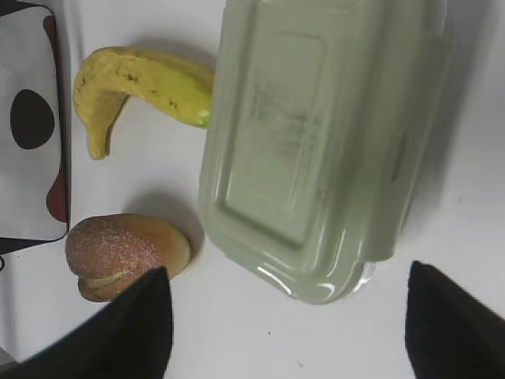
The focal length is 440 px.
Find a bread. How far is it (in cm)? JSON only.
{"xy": [111, 249], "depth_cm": 30.0}
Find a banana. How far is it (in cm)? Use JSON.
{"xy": [113, 74], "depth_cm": 31.2}
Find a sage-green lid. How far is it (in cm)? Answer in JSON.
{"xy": [329, 86], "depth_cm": 16.8}
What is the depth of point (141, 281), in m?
0.106
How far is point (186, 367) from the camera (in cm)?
35.3
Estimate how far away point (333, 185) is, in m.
0.170
